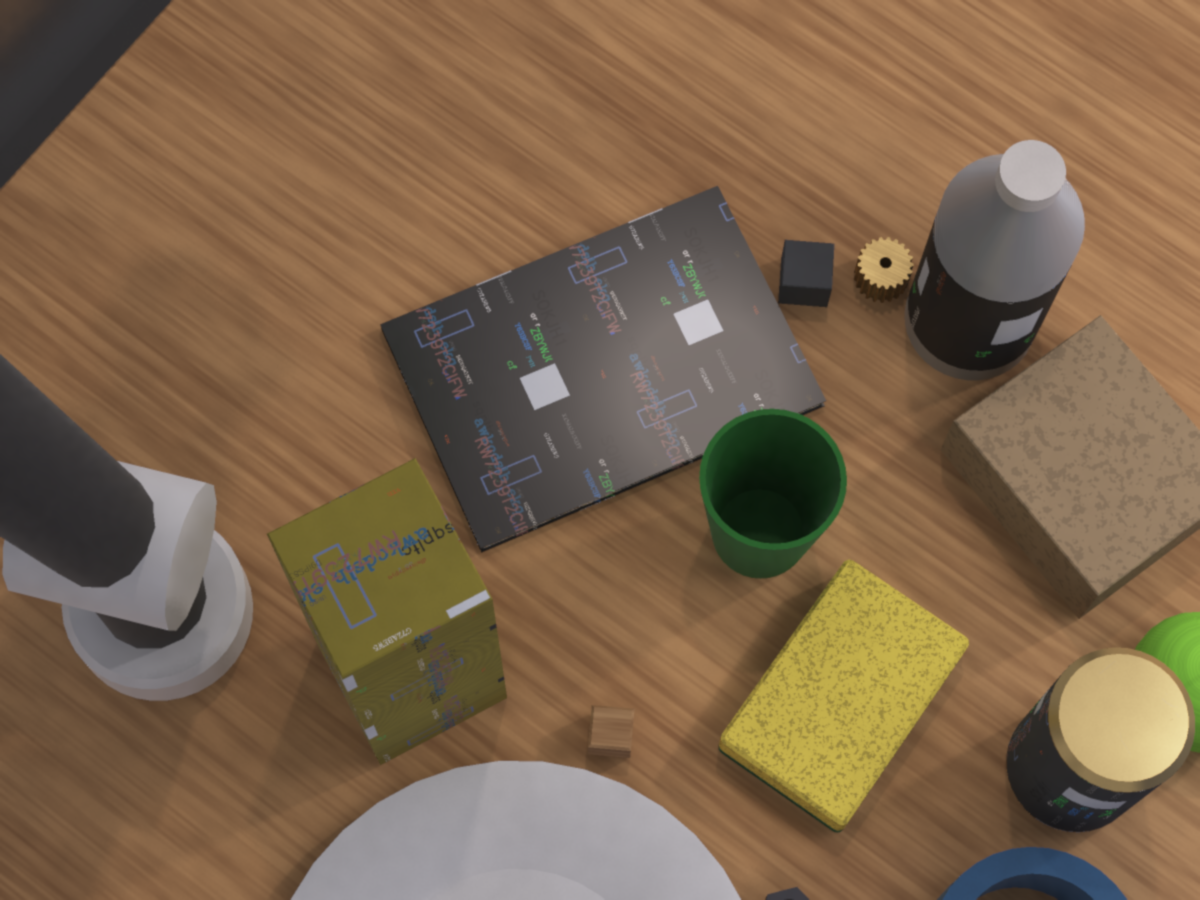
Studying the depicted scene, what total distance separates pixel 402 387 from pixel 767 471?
0.646ft

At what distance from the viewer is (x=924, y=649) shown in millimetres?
1176

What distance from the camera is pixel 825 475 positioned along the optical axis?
1161 millimetres

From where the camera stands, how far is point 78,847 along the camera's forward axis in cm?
117.0

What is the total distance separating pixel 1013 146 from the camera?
3.563 ft

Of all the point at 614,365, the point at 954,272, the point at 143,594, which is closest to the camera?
the point at 143,594

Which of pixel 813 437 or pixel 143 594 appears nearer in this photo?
pixel 143 594

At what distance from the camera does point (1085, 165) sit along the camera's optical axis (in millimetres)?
1287

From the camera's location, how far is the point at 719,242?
1.262m

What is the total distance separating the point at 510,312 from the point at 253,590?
7.73 inches

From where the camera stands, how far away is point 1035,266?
111.8cm

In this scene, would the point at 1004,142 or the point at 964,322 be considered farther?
the point at 1004,142

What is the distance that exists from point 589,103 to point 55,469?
1.653ft

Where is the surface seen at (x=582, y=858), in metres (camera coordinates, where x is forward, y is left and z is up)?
(1.162, 0.009, -0.199)

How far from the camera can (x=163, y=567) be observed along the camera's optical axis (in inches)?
40.82

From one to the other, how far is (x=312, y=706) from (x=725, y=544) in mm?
223

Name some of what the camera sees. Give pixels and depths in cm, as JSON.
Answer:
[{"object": "book", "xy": [598, 366], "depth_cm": 124.0}, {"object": "can", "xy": [1100, 740], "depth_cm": 106.6}]

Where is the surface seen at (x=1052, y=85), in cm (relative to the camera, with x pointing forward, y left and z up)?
(130.1, -24.7, 19.9)
